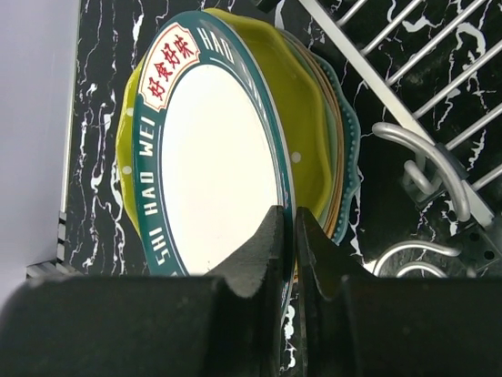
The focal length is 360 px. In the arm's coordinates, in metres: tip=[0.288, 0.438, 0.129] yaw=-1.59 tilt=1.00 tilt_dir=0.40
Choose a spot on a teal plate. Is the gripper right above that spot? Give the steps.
Teal plate: at (211, 157)
Where the gripper would land: (381, 197)
Error right in the picture ≈ -0.095 m
Error up in the picture ≈ 0.028 m
Picture right, in the arm's axes = (cos(yaw), sin(yaw)) = (cos(-1.59), sin(-1.59)) = (-0.019, -1.000)
Picture up, in the arm's axes = (-sin(yaw), cos(yaw)) = (1.000, -0.019)
Move = error right · picture right + error up · picture up = -0.095 · (-0.019, -1.000) + 0.028 · (1.000, -0.019) = (0.030, 0.094) m
Goal = tip + move = (0.288, 0.438) + (0.030, 0.094) = (0.318, 0.532) m
Length of the move = √(0.030² + 0.094²) = 0.099 m
Lined up (within 0.02 m)? 0.099 ≥ 0.02, so no
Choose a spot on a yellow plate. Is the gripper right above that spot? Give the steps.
Yellow plate: at (296, 92)
Where the gripper would land: (381, 197)
Error right in the picture ≈ -0.020 m
Error up in the picture ≈ 0.061 m
Picture right, in the arm's axes = (cos(yaw), sin(yaw)) = (cos(-1.59), sin(-1.59)) = (-0.019, -1.000)
Picture up, in the arm's axes = (-sin(yaw), cos(yaw)) = (1.000, -0.019)
Move = error right · picture right + error up · picture up = -0.020 · (-0.019, -1.000) + 0.061 · (1.000, -0.019) = (0.061, 0.019) m
Goal = tip + move = (0.288, 0.438) + (0.061, 0.019) = (0.349, 0.457) m
Length of the move = √(0.061² + 0.019²) = 0.064 m
Lined up (within 0.02 m)? 0.064 ≥ 0.02, so no
